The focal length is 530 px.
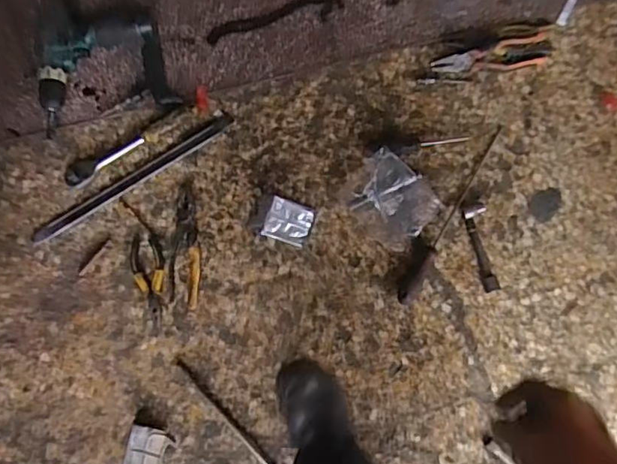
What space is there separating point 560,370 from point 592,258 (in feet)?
0.66

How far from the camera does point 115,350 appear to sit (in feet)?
2.93

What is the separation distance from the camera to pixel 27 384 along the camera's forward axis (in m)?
0.89

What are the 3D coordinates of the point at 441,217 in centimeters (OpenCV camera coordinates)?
(23.0, -2.5, 91.1)

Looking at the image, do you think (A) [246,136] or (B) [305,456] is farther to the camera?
(A) [246,136]

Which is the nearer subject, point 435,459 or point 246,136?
point 435,459

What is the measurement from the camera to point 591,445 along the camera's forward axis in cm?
38.3

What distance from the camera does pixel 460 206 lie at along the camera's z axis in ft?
3.00

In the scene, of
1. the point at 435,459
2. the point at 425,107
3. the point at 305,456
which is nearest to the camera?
the point at 305,456

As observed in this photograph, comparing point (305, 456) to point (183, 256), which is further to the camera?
point (183, 256)

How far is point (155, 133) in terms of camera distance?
3.075 feet

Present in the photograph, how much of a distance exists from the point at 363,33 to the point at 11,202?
0.69 metres

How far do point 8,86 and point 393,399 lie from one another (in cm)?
89.7

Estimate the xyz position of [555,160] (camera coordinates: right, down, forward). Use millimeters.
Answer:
(437, -126, 933)

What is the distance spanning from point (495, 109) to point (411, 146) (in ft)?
0.56

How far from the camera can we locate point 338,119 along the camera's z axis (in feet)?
3.10

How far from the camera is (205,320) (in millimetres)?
896

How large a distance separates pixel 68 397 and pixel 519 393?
731mm

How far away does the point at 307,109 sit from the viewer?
946 mm

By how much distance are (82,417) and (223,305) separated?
0.29 m

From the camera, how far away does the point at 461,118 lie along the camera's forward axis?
0.94 m

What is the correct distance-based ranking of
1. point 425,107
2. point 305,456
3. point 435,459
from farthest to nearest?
point 425,107
point 435,459
point 305,456

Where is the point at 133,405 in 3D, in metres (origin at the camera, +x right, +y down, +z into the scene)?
(-0.290, 0.287, 0.881)
